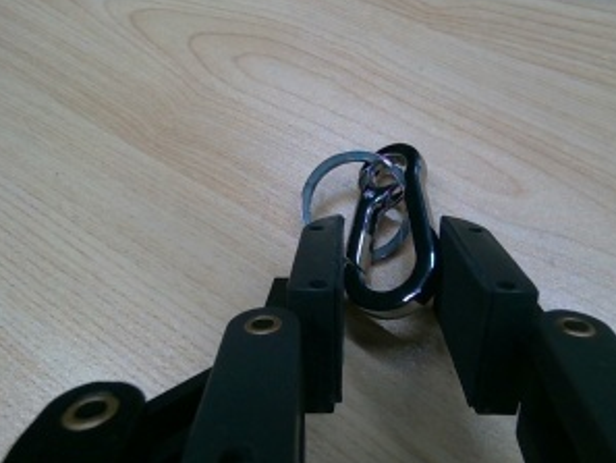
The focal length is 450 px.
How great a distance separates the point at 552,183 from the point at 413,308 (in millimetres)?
62

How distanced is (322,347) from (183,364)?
0.158ft

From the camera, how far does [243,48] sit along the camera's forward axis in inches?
6.29

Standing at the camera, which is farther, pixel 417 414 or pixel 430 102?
pixel 430 102

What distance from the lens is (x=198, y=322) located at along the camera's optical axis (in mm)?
113

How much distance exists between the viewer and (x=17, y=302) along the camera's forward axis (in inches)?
4.85

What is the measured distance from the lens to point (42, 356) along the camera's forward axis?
0.376 ft

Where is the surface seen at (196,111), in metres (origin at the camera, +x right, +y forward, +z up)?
(-0.035, 0.148, 0.038)

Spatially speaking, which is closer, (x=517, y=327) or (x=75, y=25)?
(x=517, y=327)

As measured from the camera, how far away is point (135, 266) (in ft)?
0.41

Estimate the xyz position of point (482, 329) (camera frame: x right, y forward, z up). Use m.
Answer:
(0.028, 0.069, -0.016)

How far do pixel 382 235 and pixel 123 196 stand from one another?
78 millimetres

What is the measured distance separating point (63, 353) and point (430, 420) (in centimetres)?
8.8

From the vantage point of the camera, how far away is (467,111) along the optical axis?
0.438ft

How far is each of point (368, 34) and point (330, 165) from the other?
0.198 feet

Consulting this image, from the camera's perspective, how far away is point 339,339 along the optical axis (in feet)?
0.25

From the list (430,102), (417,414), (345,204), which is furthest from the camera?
(430,102)

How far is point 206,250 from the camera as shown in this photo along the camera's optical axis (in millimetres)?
123

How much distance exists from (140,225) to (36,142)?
5.2 cm

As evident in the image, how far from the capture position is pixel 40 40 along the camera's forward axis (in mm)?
176

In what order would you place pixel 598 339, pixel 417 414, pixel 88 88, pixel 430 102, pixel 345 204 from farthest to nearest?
1. pixel 88 88
2. pixel 430 102
3. pixel 345 204
4. pixel 417 414
5. pixel 598 339

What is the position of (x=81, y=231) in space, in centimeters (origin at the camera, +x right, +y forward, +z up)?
(-6.2, 13.1, 0.0)

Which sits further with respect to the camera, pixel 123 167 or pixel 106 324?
pixel 123 167
